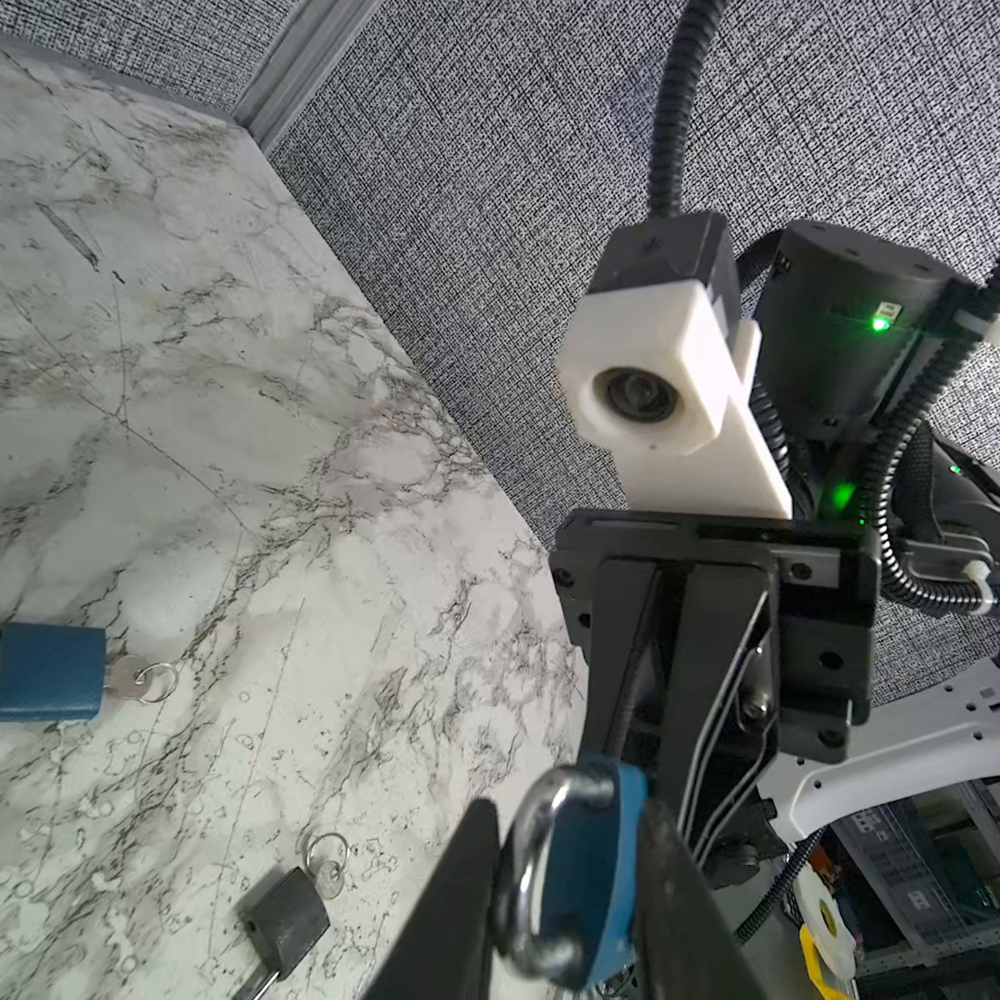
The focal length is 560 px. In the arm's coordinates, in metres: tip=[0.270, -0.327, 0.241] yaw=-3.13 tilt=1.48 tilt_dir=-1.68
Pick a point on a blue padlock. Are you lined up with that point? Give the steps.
Blue padlock: at (593, 852)
Spot straight below the gripper: below the image
Gap right in the image ≈ 0.019 m
Gap up in the image ≈ 0.007 m
Image right, in the arm's axes = (cos(yaw), sin(yaw)) = (cos(-3.13), sin(-3.13)) = (-1.000, -0.012)
Image up, in the arm's axes = (-sin(yaw), cos(yaw)) = (0.012, -1.000)
Move = gap right · image right + gap up · image up = 0.019 · (-1.000, -0.012) + 0.007 · (0.012, -1.000) = (-0.019, -0.007) m
New position = tip + move = (0.270, -0.327) + (-0.019, -0.007) = (0.251, -0.334) m
Distance to move = √((-0.019)² + (-0.007)²) = 0.02025 m
Lined up (within 0.02 m)? 0.02025 ≥ 0.02, so no
